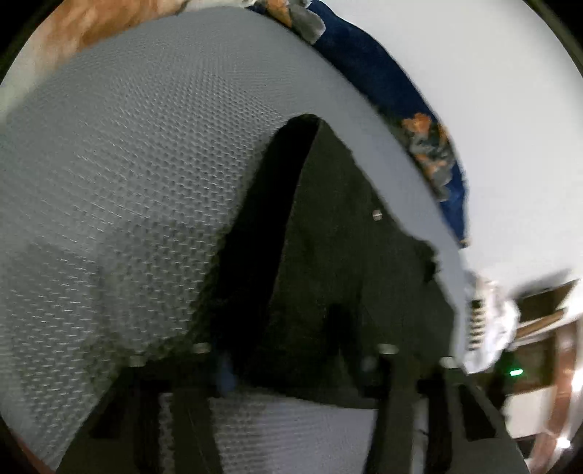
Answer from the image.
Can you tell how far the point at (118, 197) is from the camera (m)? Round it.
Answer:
0.08
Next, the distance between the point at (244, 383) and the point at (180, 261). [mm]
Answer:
73
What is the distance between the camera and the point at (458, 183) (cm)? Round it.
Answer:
49
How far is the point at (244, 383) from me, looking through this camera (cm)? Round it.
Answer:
10
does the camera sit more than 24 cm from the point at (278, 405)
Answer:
No.
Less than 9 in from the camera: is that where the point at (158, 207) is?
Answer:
Yes.
